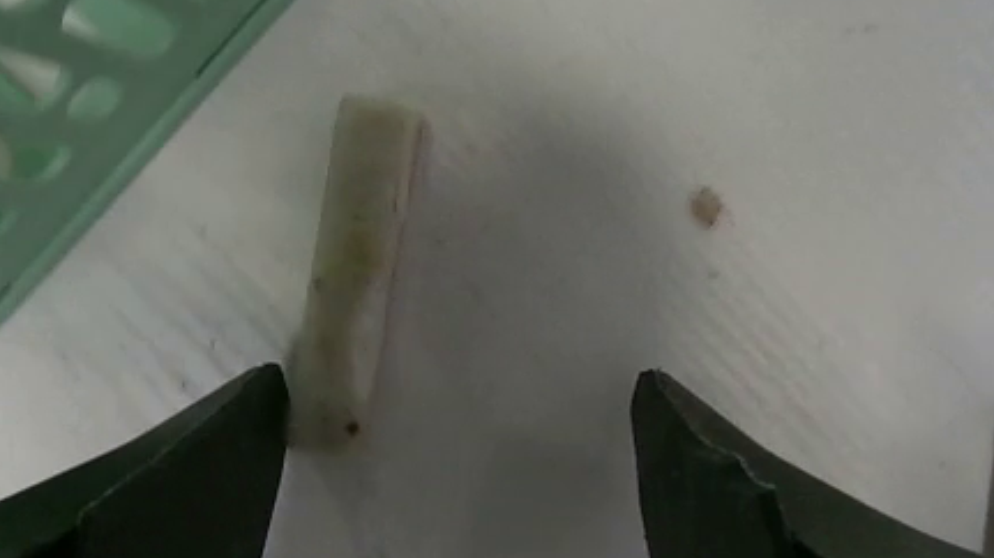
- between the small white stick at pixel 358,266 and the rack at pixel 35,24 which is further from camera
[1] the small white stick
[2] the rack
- 1
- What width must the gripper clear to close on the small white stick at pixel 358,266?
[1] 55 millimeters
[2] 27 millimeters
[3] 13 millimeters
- 3
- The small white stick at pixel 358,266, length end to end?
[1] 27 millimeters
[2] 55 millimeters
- 2
